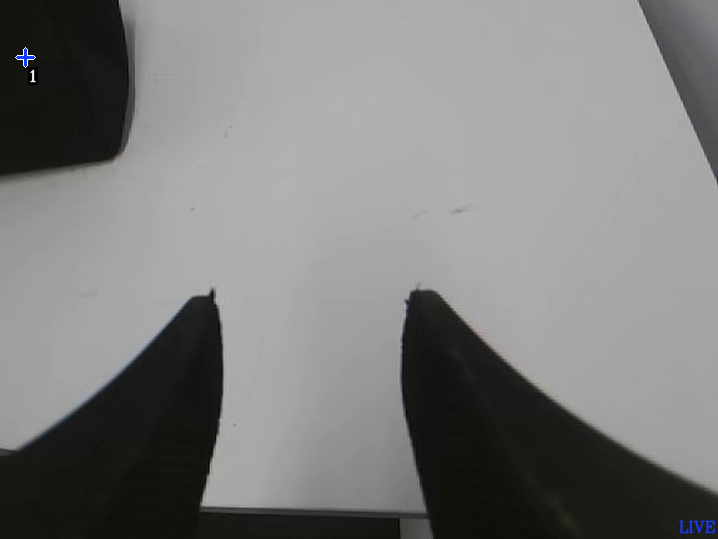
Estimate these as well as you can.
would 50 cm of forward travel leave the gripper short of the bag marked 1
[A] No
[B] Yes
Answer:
[A]
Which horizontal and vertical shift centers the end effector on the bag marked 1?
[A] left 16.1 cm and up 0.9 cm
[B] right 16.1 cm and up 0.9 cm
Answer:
[A]
